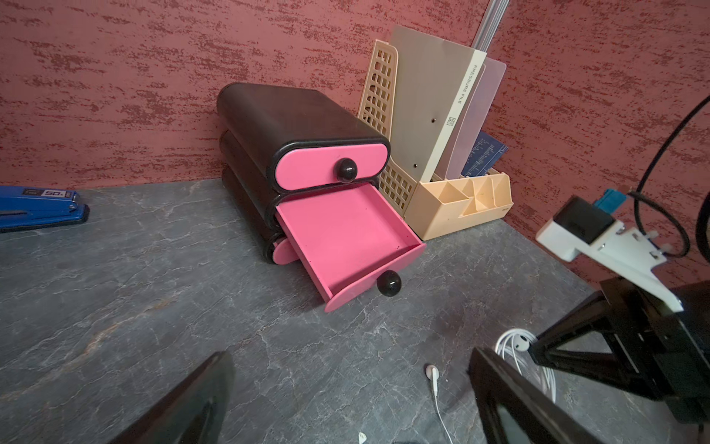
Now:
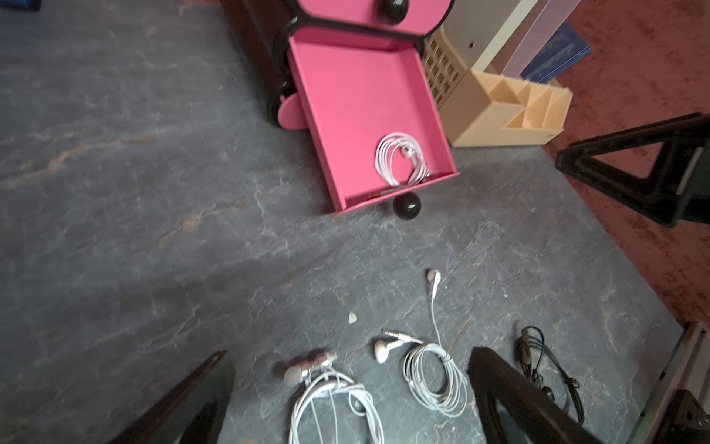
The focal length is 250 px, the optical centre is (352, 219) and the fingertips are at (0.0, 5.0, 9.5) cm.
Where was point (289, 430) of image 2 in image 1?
out of view
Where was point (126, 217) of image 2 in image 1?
[150, 381]
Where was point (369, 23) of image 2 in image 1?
[332, 182]
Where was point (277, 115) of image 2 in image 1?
[272, 256]
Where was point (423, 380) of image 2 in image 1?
out of view
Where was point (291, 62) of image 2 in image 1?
[279, 219]
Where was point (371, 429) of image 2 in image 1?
out of view
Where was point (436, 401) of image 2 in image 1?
out of view
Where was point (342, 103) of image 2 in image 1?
[322, 236]
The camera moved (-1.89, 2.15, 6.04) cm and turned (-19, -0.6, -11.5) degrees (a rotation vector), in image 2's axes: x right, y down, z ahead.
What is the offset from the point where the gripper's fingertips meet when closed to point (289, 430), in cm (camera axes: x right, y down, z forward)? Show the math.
In image 1: out of view, so can't triangulate
Estimated depth ≈ 18.4 cm
Right of the camera ≈ -4.6 cm
Down from the camera ≈ 14.5 cm
From the fingertips = (right, down, depth) − fingertips = (-4.6, 14.5, 18.4) − (0.0, 5.0, 9.5) = (-4.6, 9.5, 8.9) cm
Between the fingers? no
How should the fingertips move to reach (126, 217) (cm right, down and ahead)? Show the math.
In image 1: (150, 381)
Lens distortion: small
Without the rotation = (150, 381) rotated by (19, 0.6, 11.5) degrees = (160, 245)
Disparity in x = 160 − 126 = 34 px
Pixels from centre = 160 − 352 = -192 px
Depth = (focal length × move right − pixels from centre × move ahead) ÷ disparity = (250 × (-1.89) − (-192) × 6.04) ÷ 34 = (-472.5 − (-1159.68)) ÷ 34 = 687.18 ÷ 34 = 20.2 cm
Right of the camera = (x − centre x) × depth ÷ focal length = (126 − 352) × 20.2 ÷ 250 = -18.3 cm
Down from the camera = (y − centre y) × depth ÷ focal length = (217 − 219) × 20.2 ÷ 250 = -0.2 cm
From the fingertips = (right, down, depth) − fingertips = (-18.3, -0.2, 20.2) − (0.0, 5.0, 9.5) = (-18.3, -5.2, 10.7) cm
Between the fingers? no
